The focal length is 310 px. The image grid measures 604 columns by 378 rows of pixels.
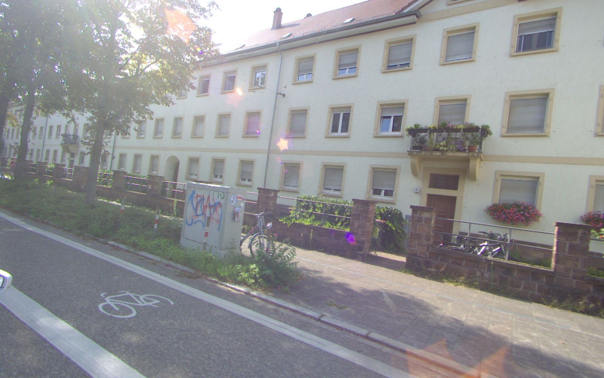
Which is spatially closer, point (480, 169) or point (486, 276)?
point (486, 276)

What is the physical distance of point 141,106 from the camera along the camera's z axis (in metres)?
9.92

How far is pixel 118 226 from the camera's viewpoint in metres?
7.67

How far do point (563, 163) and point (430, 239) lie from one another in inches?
286

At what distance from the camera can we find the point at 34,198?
10.4 meters

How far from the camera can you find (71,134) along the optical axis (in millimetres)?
36245

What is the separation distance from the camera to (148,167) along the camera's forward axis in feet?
86.3

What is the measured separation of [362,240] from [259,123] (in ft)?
43.2

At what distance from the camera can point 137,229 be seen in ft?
25.1

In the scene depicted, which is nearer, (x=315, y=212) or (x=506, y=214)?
(x=315, y=212)

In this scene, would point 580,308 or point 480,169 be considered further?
point 480,169

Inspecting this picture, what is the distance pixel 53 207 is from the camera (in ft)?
30.4

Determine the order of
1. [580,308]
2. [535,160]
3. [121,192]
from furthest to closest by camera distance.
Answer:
[121,192] > [535,160] > [580,308]

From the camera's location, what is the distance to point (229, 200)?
6263 mm

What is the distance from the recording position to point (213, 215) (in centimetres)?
646

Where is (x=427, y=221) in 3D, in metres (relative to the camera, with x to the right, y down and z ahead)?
(3.07, 0.56, 7.65)

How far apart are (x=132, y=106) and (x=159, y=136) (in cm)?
1838

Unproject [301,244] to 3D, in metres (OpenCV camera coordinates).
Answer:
(-0.06, 1.38, 9.54)

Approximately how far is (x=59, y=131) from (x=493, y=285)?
48.7 meters

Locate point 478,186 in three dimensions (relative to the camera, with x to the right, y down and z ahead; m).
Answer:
(7.00, -0.45, 12.41)

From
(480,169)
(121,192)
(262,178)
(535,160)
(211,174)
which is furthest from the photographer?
(211,174)

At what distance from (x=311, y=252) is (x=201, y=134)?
16721mm

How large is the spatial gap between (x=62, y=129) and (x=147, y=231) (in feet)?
133
